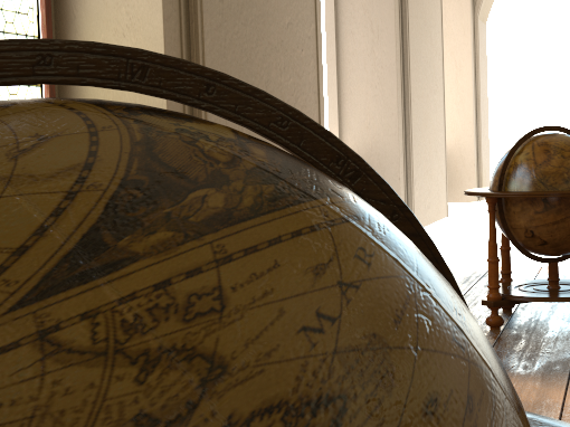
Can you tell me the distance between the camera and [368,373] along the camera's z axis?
0.66 metres

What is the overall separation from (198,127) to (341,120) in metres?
14.2

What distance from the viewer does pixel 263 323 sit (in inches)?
25.1

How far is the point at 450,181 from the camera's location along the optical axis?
2238 centimetres

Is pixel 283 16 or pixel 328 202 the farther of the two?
pixel 283 16

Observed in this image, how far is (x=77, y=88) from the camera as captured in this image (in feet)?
24.6

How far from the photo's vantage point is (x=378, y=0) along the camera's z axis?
14.7 m

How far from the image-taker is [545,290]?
7210mm

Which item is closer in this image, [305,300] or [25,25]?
[305,300]

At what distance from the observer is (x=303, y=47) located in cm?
1008

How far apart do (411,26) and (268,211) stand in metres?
15.0

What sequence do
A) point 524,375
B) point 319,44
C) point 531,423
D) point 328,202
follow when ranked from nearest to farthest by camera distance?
point 328,202 → point 531,423 → point 524,375 → point 319,44

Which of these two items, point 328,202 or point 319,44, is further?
point 319,44

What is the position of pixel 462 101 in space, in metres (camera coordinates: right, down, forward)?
(3.99, -2.53, 22.16)

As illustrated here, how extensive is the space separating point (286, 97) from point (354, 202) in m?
8.78

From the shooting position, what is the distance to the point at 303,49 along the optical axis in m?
10.1

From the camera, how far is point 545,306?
7.90 metres

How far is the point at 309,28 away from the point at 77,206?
9796mm

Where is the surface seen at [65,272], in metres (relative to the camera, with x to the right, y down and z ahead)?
(-0.14, 0.04, 0.62)

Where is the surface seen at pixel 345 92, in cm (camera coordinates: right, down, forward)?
(92, -183, 1492)

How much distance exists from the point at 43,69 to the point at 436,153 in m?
16.5

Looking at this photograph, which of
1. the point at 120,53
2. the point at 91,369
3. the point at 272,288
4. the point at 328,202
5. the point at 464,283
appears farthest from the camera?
the point at 464,283

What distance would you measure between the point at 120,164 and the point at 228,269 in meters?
0.12
